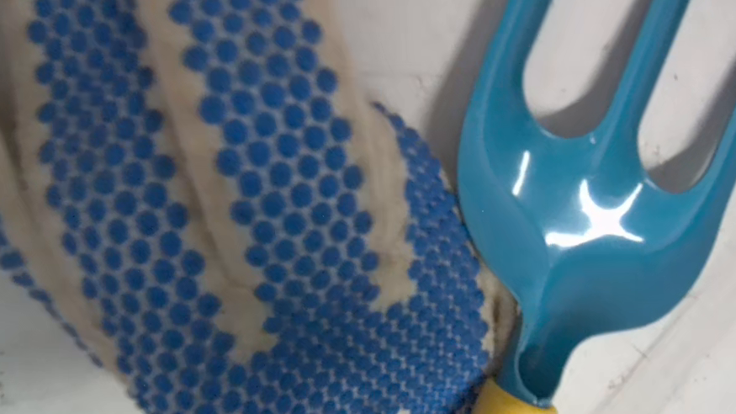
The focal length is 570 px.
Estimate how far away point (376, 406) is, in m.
0.11
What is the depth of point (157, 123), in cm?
8.5
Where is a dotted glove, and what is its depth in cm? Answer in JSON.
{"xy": [253, 253], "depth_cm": 8.9}
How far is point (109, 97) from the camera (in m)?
0.09
